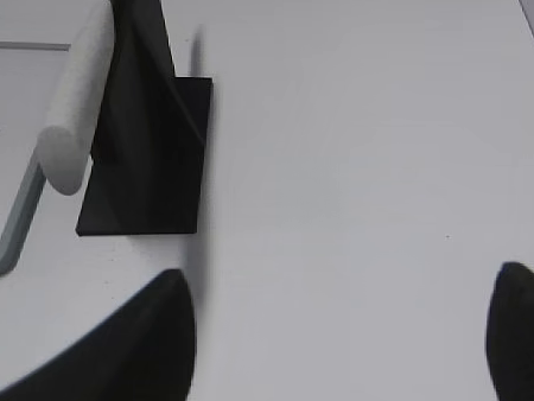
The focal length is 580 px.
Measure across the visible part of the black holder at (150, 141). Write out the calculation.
Physical span ≈ 17.0 cm
Edge pixels: (135, 234), (161, 5)
Span in the image = √((161 - 135)² + (234 - 5)²) = 230 px
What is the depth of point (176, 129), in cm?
42.7
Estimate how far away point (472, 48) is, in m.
0.54
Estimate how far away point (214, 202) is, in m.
0.42
